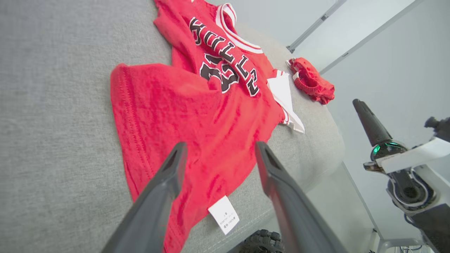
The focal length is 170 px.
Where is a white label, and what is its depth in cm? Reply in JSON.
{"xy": [224, 214], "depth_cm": 18.0}
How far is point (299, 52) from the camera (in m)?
1.339
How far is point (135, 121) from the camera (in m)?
0.158
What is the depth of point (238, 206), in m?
0.202
